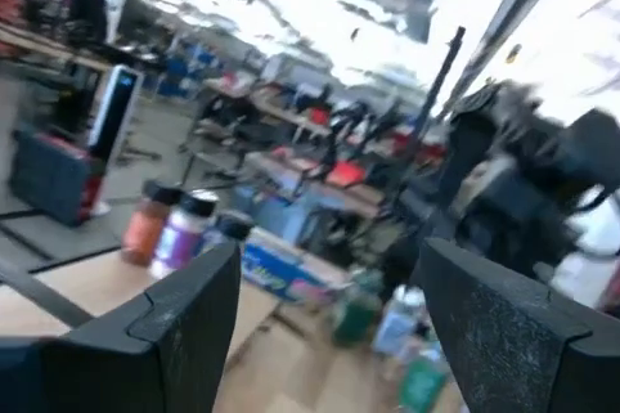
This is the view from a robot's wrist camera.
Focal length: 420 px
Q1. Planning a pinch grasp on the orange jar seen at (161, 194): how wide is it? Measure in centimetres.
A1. It's about 4.1 centimetres across.

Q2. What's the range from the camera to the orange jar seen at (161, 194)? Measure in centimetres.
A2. Approximately 48.1 centimetres.

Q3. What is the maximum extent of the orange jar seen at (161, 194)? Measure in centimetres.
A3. I'd guess 10.2 centimetres.

